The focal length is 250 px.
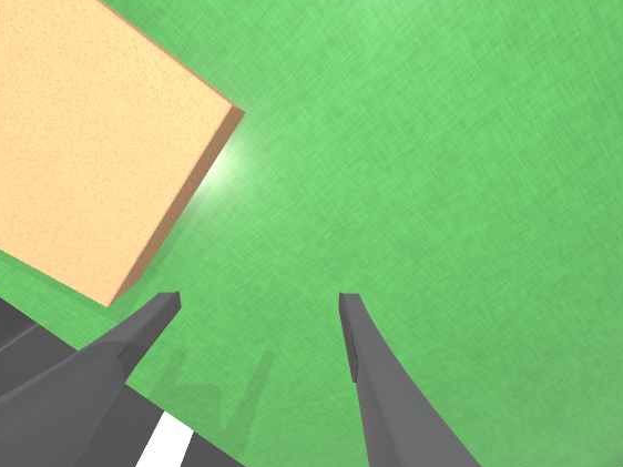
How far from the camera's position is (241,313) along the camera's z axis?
0.212 m

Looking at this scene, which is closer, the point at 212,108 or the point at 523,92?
the point at 212,108

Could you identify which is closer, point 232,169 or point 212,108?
point 212,108

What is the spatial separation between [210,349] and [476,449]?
0.949 feet

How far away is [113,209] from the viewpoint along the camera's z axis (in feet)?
0.471

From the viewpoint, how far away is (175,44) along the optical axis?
144 mm

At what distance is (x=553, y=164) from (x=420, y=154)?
3.67 inches

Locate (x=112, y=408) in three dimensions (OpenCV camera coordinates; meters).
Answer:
(-1.067, 0.925, 1.373)

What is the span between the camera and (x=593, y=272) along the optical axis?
8.22 inches

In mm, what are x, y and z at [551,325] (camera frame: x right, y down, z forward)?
(202, 77, 226)

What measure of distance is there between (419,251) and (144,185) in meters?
0.189

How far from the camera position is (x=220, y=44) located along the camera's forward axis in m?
0.145

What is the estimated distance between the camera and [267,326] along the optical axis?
8.54 inches

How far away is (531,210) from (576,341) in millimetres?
138

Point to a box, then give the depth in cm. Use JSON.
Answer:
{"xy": [70, 125], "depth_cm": 12.7}

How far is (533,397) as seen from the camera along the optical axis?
254 mm

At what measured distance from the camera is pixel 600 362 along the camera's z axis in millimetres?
241
